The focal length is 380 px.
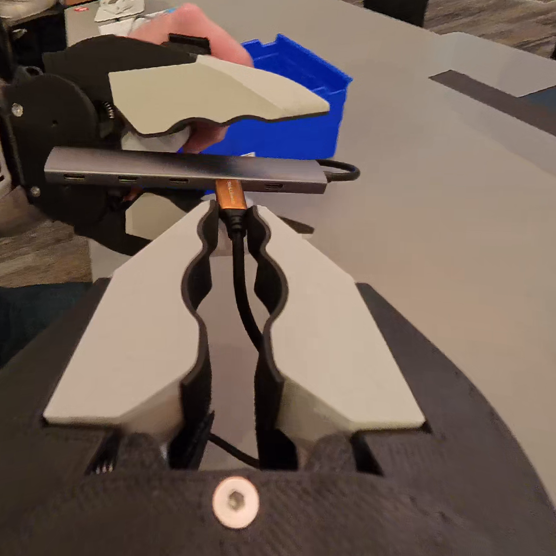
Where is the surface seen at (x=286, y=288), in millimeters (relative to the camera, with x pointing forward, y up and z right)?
(94, -2, 1)

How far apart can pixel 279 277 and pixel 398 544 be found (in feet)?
0.193

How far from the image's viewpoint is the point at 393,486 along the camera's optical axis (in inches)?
2.25

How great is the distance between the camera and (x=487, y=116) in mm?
537

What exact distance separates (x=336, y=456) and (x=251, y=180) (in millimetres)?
117

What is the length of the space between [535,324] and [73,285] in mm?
469

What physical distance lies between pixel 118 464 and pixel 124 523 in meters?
0.011

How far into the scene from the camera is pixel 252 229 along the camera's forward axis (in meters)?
0.123

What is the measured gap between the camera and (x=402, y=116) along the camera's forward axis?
1.817ft

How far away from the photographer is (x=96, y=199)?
173 millimetres

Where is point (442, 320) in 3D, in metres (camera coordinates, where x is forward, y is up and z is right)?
(0.334, -0.032, 0.131)

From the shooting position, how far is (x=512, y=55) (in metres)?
0.657

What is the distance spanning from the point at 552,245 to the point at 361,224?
16.9cm

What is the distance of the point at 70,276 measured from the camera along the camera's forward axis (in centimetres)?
132.4

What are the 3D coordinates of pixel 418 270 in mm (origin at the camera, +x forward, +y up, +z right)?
(369, 11, 125)

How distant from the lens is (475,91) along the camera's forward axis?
1.914ft

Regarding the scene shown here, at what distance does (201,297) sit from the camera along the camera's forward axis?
0.349 ft
